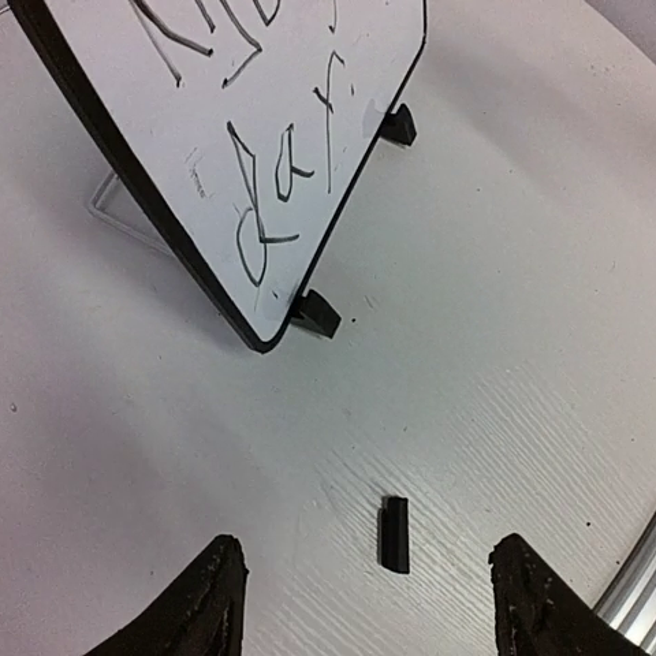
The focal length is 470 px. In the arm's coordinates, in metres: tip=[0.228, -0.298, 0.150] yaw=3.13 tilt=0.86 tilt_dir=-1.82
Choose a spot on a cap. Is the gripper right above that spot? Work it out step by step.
Cap: pixel (394, 532)
Where the gripper would land: (300, 520)
Error right in the picture ≈ 0.048 m
Error up in the picture ≈ -0.006 m
Picture right, in the arm's axes = (cos(yaw), sin(yaw)) = (cos(3.13), sin(3.13)) = (-1.000, 0.012)
Picture up, in the arm's axes = (-sin(yaw), cos(yaw)) = (-0.012, -1.000)
Move = error right × picture right + error up × picture up = 0.048 × (-1.000, 0.012) + (-0.006) × (-0.012, -1.000) = (-0.048, 0.007) m
Goal = tip + move = (0.228, -0.298) + (-0.048, 0.007) = (0.180, -0.291) m
Distance to move = √((-0.048)² + 0.007²) = 0.049 m
Lined up (within 0.02 m)? 0.049 ≥ 0.02, so no
